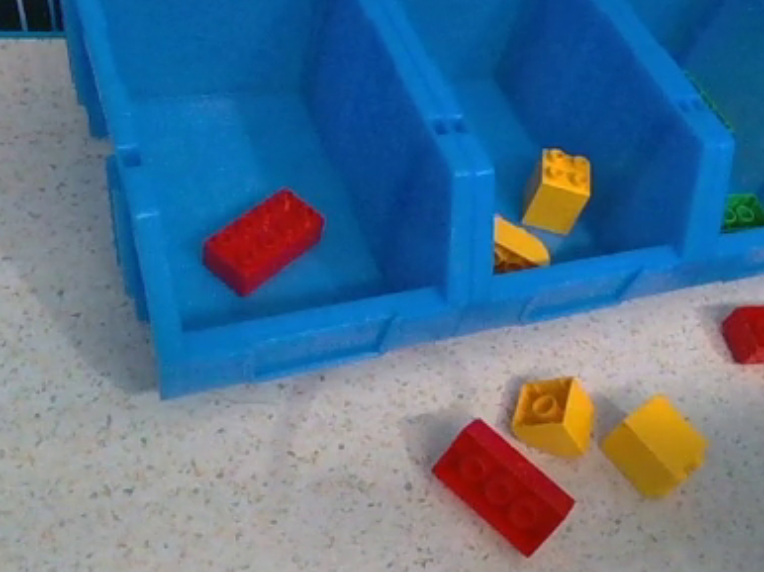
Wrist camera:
width of the red brick?
Answer:
1.4 inches
Need to know how long the red brick is before moving on.
Answer:
2.5 inches
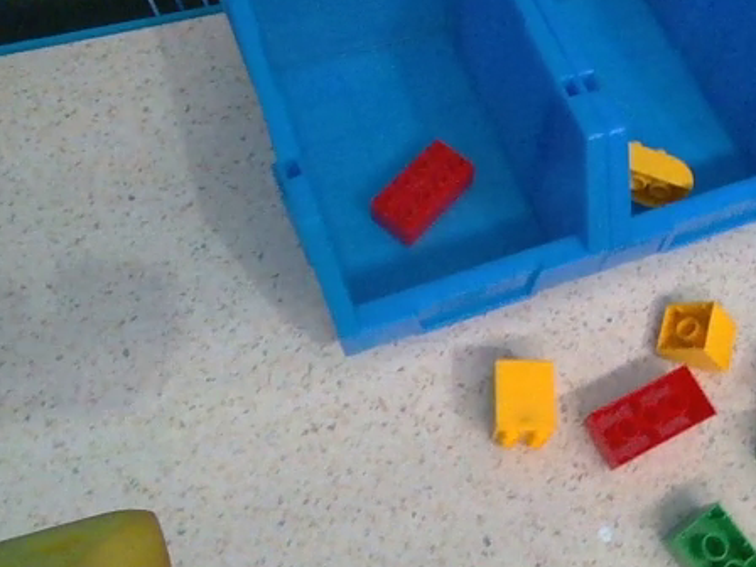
width of the loose red brick seen at (648, 415)?
Answer:
1.2 inches
Need to know how long the loose red brick seen at (648, 415) is before moving on.
Answer:
2.6 inches
